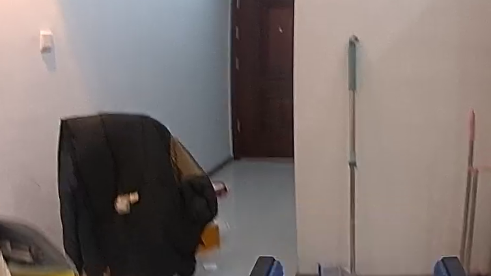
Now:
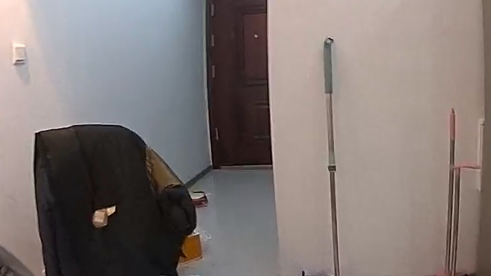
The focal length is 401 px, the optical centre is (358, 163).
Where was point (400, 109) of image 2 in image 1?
[421, 109]
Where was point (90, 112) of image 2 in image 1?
[115, 100]
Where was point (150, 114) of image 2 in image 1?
[174, 104]
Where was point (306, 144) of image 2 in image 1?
[328, 139]
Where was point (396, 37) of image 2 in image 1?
[420, 38]
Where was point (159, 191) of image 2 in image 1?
[182, 180]
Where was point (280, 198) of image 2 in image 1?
[301, 192]
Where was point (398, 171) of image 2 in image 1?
[417, 170]
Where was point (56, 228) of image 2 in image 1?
[79, 212]
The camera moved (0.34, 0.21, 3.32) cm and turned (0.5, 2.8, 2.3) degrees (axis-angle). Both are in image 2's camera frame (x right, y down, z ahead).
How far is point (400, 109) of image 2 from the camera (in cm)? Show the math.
Same point in image 1: (421, 109)
Lens distortion: small
Without the rotation = (421, 109) rotated by (-0.5, -2.8, -2.3) degrees = (399, 111)
Disparity in y = 111 - 109 = 2 px, too small to triangulate
Depth by eye ≈ 172.5 cm
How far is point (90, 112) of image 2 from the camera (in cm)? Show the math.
Same point in image 1: (115, 100)
Lens distortion: too large to triangulate
Depth by eye ≈ 208.9 cm
